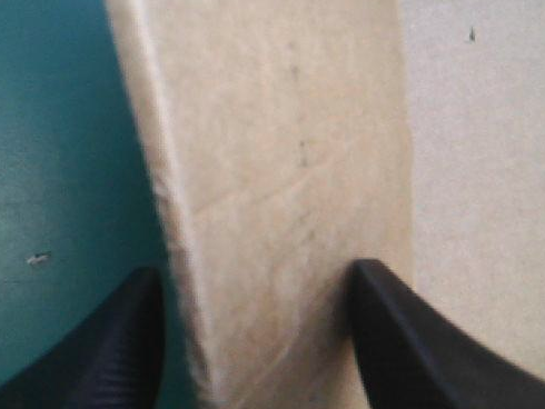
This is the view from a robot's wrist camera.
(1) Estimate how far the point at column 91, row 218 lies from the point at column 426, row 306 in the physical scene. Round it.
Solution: About 0.13 meters.
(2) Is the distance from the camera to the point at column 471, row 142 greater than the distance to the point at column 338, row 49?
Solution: Yep.
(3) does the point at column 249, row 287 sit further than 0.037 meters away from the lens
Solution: Yep.
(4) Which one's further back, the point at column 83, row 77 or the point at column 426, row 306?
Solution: The point at column 83, row 77.
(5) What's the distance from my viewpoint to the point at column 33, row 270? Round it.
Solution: About 0.19 meters.
